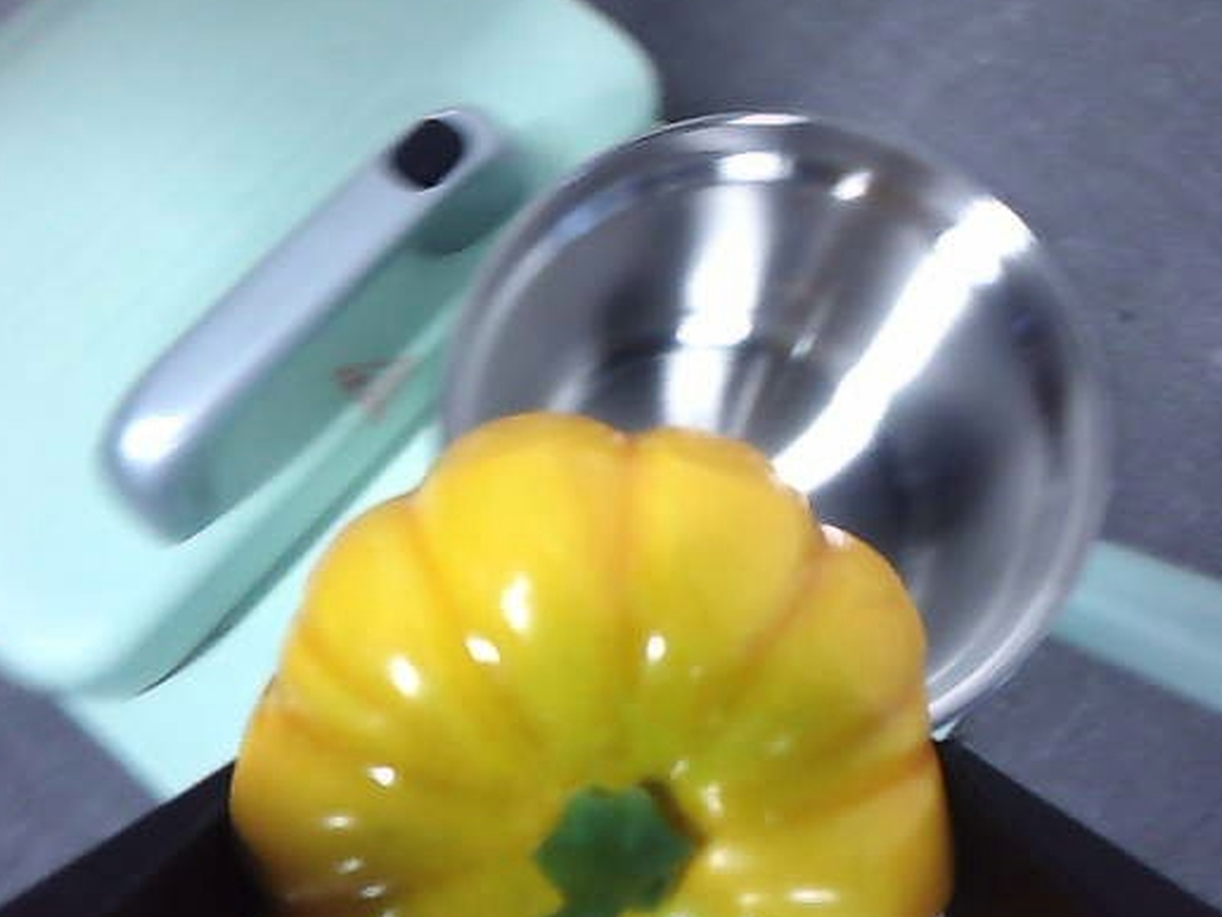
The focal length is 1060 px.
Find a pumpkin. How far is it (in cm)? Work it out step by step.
Location: (588, 768)
Opposite edges: (240, 758), (934, 758)
Apparent size = 934 - 240 = 694 px
Real size ≈ 7.2 cm
Distance from the camera = focal length · real size / apparent size = 1060 · 7.2 / 694 = 11.0 cm
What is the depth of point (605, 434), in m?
0.119
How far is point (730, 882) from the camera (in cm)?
10.7
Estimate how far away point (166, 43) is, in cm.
32.2
